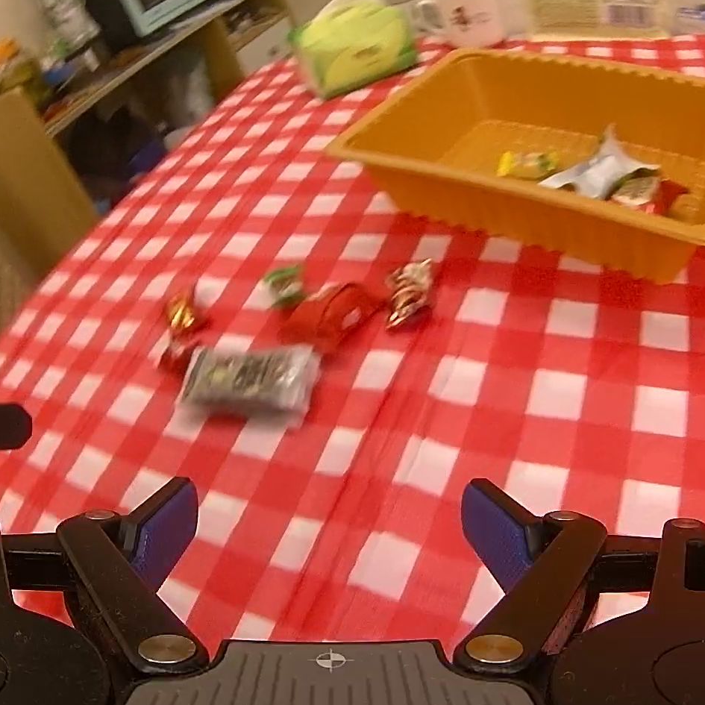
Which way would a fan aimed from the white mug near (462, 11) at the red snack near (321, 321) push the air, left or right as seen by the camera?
left
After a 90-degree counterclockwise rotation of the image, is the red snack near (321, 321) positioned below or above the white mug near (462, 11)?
below
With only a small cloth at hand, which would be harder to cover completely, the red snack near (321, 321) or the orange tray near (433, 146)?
the orange tray
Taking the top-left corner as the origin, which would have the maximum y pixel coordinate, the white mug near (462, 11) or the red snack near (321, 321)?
the red snack
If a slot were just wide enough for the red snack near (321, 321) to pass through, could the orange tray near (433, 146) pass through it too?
no
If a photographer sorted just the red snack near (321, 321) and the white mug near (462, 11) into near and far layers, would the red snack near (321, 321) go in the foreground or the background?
the foreground
